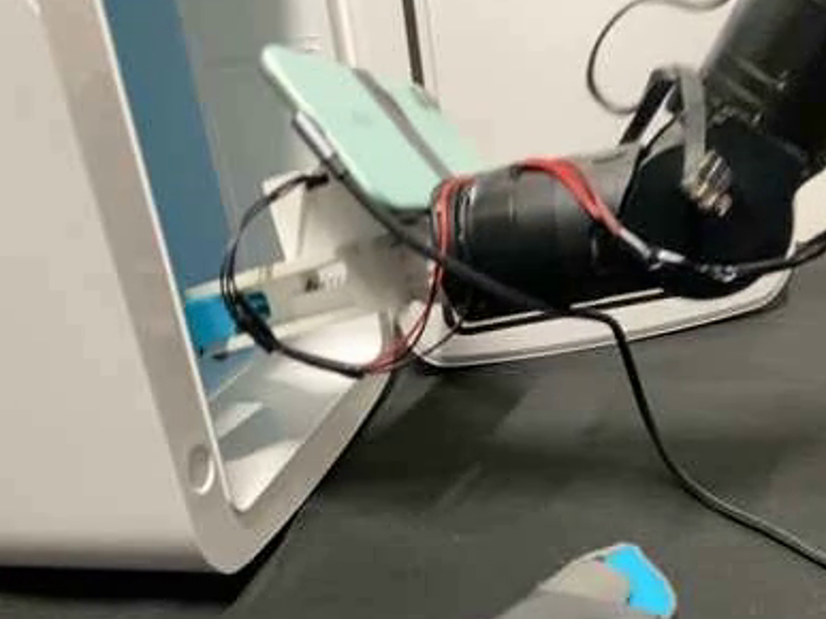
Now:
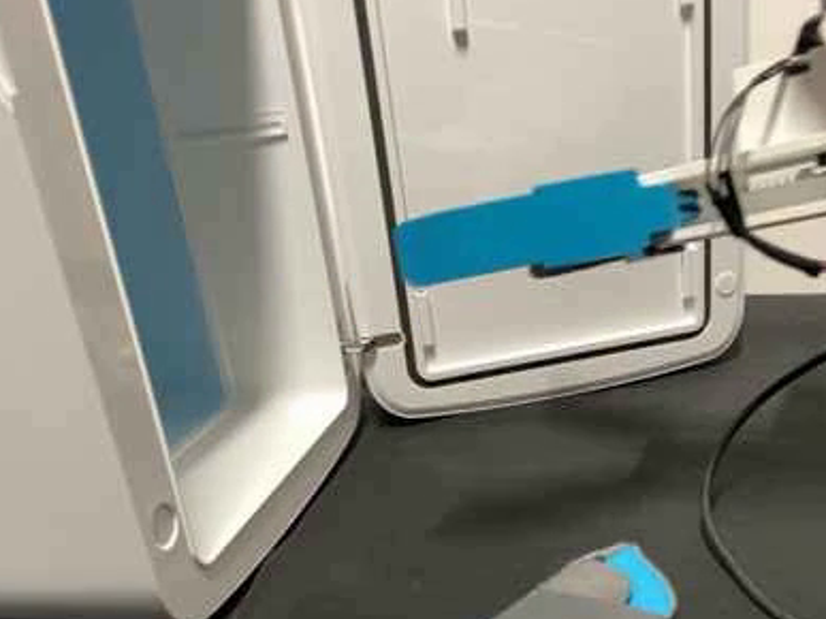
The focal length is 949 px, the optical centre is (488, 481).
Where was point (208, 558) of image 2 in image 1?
[244, 504]
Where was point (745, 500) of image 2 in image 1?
[801, 452]
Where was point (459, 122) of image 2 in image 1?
[501, 51]
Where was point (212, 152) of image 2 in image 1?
[242, 81]
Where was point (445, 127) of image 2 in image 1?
[485, 55]
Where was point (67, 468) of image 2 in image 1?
[99, 407]
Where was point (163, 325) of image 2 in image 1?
[191, 264]
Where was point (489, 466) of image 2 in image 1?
[528, 415]
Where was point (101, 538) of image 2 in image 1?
[135, 482]
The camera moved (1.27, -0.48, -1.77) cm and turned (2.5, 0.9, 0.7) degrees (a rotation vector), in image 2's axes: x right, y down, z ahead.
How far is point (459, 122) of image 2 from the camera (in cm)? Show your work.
Match in image 1: (501, 51)
Lens distortion: small
Corrected for the turn = (501, 51) rotated by (-2.5, -0.9, -0.7) degrees = (481, 100)
Disparity in x = 481 - 459 = 22 px
Pixels from centre = 481 - 488 = -7 px
Depth = (focal length * move right - pixels from centre * move ahead) / disparity = (949 * 1.27 - (-7) * (-1.77)) / 22 = (1205.23 - 12.39) / 22 = 1192.84 / 22 = 54.2 cm
